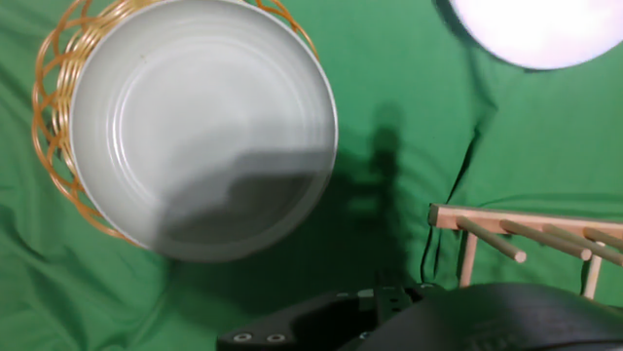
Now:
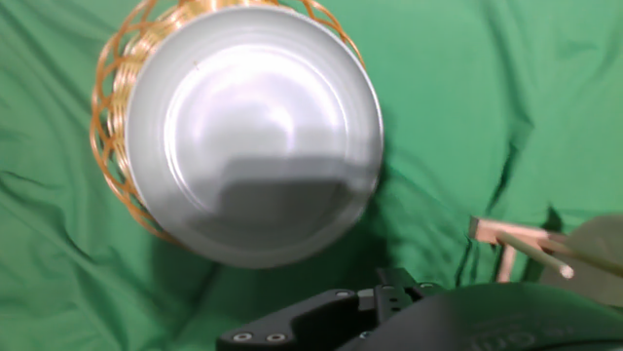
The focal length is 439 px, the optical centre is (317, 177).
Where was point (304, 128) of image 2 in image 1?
[259, 120]
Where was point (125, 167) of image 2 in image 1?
[72, 165]
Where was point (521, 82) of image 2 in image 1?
[478, 68]
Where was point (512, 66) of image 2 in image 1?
[468, 53]
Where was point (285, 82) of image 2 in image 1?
[237, 73]
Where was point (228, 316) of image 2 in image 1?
[189, 311]
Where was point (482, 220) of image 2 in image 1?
[441, 207]
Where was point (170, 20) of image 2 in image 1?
[114, 14]
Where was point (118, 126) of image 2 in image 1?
[63, 124]
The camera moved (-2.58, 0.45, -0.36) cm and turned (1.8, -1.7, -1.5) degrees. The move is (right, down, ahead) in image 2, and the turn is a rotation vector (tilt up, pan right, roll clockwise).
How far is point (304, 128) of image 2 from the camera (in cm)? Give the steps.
Same point in image 1: (259, 120)
Lens distortion: small
With the camera's turn undone = (259, 120) rotated by (-1.8, 1.7, 1.5) degrees = (274, 133)
Parallax in x = 274 - 304 = -30 px
Pixels from centre = 274 - 317 = -43 px
Depth = (focal length * move right - pixels from centre * move ahead) / parallax = (439 * (-2.58) - (-43) * (-0.36)) / (-30) = (-1132.62 - 15.48) / (-30) = -1148.1 / (-30) = 38.3 cm
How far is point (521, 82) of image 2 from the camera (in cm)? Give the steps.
Same point in image 1: (478, 68)
Lens distortion: small
With the camera's turn undone = (478, 68) rotated by (-1.8, 1.7, 1.5) degrees = (494, 86)
Parallax in x = 494 - 521 = -27 px
Pixels from centre = 494 - 317 = 177 px
Depth = (focal length * move right - pixels from centre * move ahead) / parallax = (439 * (-2.58) - 177 * (-0.36)) / (-27) = (-1132.62 - (-63.72)) / (-27) = -1068.9 / (-27) = 39.6 cm
